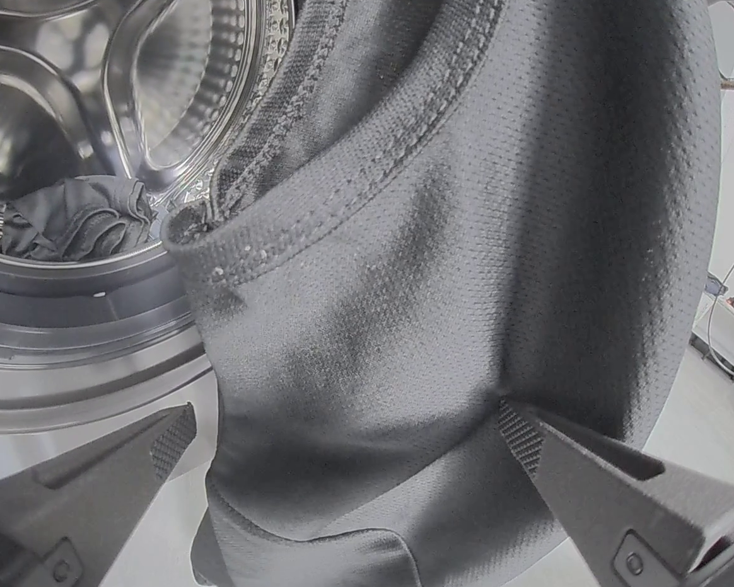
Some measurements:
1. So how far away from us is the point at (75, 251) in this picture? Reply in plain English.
The depth of the point at (75, 251) is 0.212 m.
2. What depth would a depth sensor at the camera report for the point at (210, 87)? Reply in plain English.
Relative to the camera, the point at (210, 87) sits at a depth of 0.388 m.
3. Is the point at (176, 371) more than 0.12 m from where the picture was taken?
yes
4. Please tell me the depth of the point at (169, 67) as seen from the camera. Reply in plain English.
The estimated depth of the point at (169, 67) from the camera is 0.315 m.
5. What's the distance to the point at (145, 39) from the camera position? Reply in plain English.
Seen from the camera, the point at (145, 39) lies at a depth of 0.262 m.
